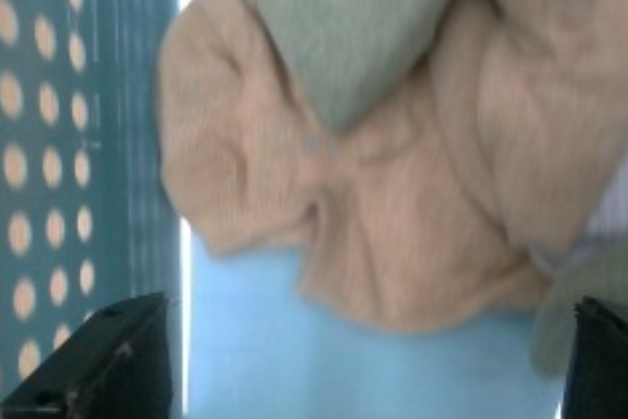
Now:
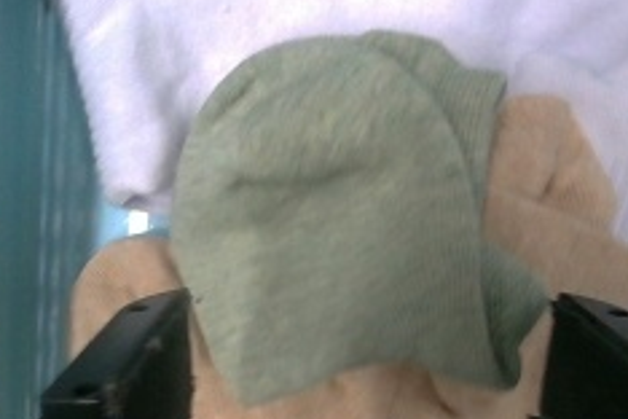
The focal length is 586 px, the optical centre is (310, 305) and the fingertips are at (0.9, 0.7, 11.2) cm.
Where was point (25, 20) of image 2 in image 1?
out of view
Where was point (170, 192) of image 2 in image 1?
out of view
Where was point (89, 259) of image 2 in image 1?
[170, 23]
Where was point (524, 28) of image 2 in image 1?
out of view
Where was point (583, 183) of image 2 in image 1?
out of view
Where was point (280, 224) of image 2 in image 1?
out of view
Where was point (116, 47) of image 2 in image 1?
out of view
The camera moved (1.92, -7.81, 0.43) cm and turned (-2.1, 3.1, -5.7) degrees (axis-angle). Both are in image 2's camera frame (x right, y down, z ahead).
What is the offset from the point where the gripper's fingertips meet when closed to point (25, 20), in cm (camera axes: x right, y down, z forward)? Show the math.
Same point in image 1: out of view, so can't triangulate
Estimated depth ~ 13.8 cm
Right of the camera = (x - centre x) * depth / focal length = (25 - 310) * 13.8 / 586 = -6.7 cm
Down from the camera = (y - centre y) * depth / focal length = (20 - 305) * 13.8 / 586 = -6.7 cm
Offset = (right, down, depth) - fingertips = (-6.7, -6.7, 13.8) - (0.9, 0.7, 11.2) = (-7.6, -7.4, 2.6) cm
Between the fingers? no
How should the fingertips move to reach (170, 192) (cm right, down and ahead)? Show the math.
Same point in image 1: out of view, so can't triangulate
Estimated depth ~ 14.1 cm
Right of the camera = (x - centre x) * depth / focal length = (170 - 310) * 14.1 / 586 = -3.4 cm
Down from the camera = (y - centre y) * depth / focal length = (192 - 305) * 14.1 / 586 = -2.7 cm
Offset = (right, down, depth) - fingertips = (-3.4, -2.7, 14.1) - (0.9, 0.7, 11.2) = (-4.3, -3.4, 2.9) cm
Between the fingers? no
